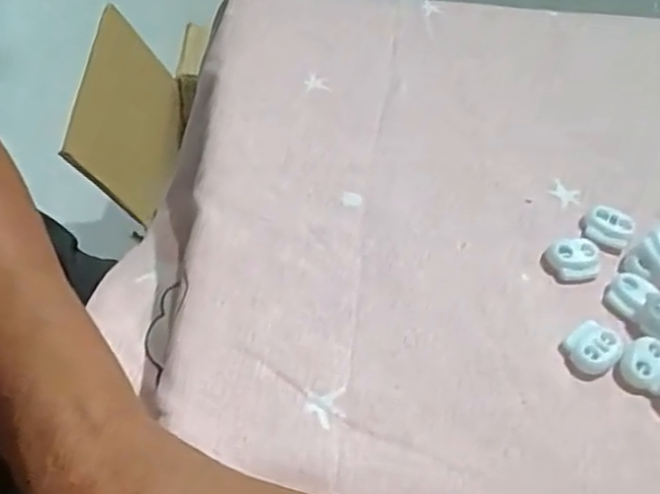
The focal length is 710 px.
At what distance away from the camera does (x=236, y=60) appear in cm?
35.6

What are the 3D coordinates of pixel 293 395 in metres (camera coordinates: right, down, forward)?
(-0.013, 0.053, 0.252)

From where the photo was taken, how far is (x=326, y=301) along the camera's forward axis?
0.28 meters

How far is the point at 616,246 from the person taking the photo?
301mm

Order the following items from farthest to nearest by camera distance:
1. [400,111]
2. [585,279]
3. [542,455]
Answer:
[400,111] → [585,279] → [542,455]

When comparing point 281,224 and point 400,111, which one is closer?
point 281,224

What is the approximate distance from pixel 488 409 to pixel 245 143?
0.16 meters

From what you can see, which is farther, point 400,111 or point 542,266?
point 400,111

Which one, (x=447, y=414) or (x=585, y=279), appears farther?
(x=585, y=279)

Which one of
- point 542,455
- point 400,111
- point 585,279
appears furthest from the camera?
point 400,111

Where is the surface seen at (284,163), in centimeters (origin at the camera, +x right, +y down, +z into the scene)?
(-2.0, -3.7, 31.7)

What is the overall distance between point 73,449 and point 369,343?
12.6 cm

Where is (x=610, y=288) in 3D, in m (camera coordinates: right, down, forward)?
(0.114, 0.017, 0.289)

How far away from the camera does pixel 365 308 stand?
0.27 meters

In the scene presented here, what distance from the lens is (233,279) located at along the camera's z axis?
277mm

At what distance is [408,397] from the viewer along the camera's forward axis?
25.3 cm

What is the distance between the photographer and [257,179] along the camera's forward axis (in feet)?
1.02

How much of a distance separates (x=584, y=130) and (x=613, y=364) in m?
0.13

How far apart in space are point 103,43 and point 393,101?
42.3cm

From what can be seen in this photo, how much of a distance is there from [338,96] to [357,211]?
0.07 metres

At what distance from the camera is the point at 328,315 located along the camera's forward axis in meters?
0.27

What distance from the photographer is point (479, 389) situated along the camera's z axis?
0.26m

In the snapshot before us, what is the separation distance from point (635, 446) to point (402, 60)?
0.708ft
